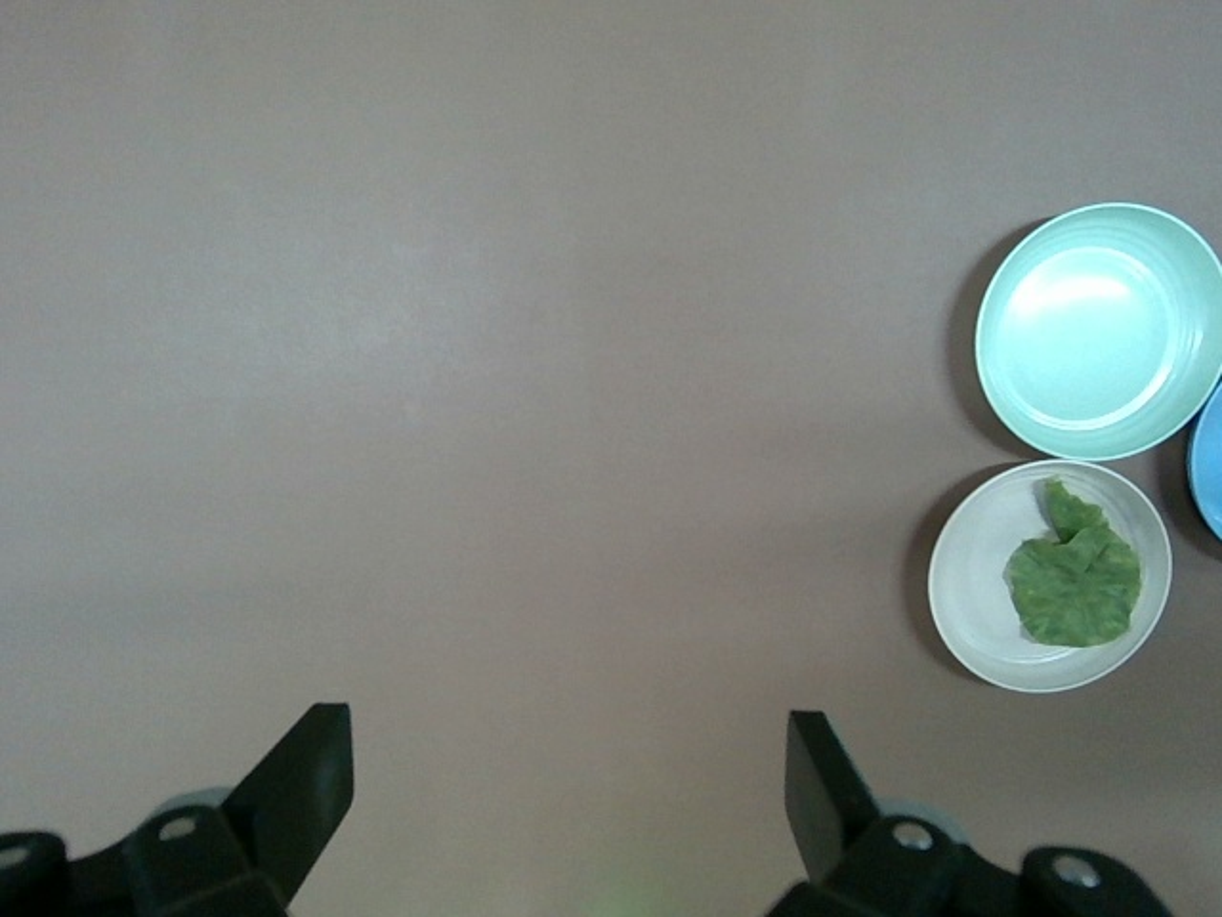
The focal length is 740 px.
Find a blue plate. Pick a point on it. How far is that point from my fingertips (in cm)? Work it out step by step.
Where the fingertips would meet: pixel (570, 746), depth ≈ 16.4 cm
Blue plate: pixel (1100, 314), depth ≈ 58.5 cm
Ahead = object depth − fingertip depth = 58.5 − 16.4 = 42.1 cm
Right of the fingertips ≈ 39.6 cm
Down from the fingertips ≈ -18.4 cm
Straight-line distance = √(ahead² + right² + down²) = √(42.1² + 39.6² + (-18.4)²) = 60.7 cm
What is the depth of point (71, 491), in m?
0.624
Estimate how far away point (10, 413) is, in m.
0.614
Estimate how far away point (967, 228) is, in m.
0.583
